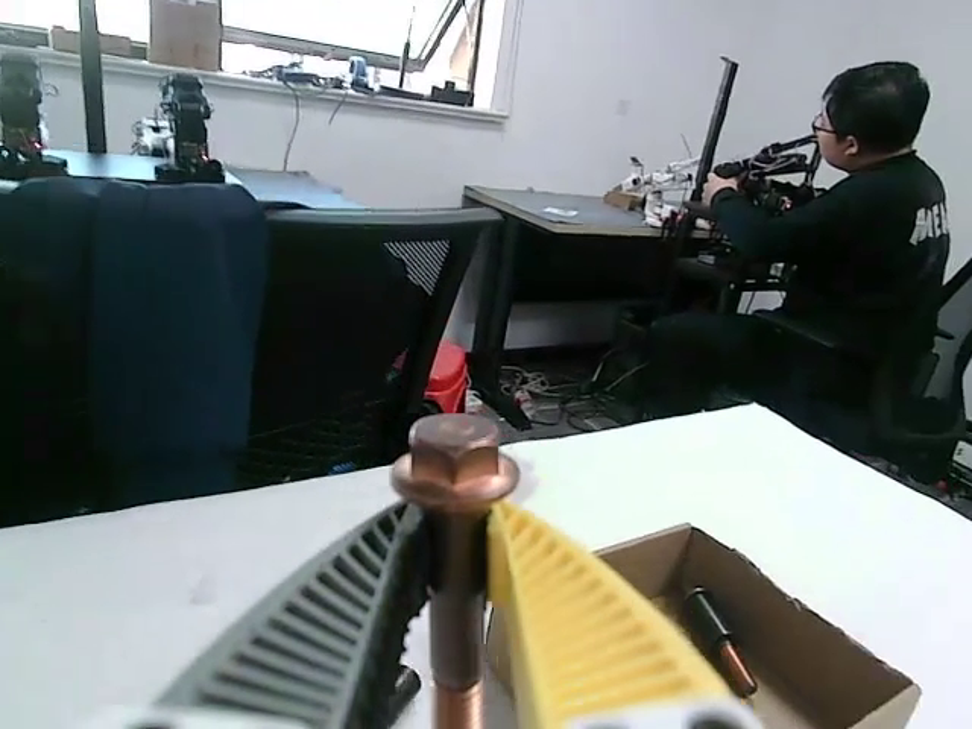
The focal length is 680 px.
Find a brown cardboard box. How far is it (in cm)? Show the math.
Pixel: (187, 26)
Edges: (151, 35), (220, 35)
Apparent size = 220 - 151 = 69 px
Actual size ≈ 19.4 cm
Depth = focal length · actual size / apparent size = 680 · 19.4 / 69 = 191.2 cm
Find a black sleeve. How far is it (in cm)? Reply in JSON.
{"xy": [781, 239], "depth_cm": 189.3}
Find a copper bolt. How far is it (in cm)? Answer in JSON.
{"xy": [453, 474], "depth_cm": 11.2}
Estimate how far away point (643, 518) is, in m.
0.55
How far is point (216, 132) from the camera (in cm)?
223.0
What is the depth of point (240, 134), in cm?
226.2
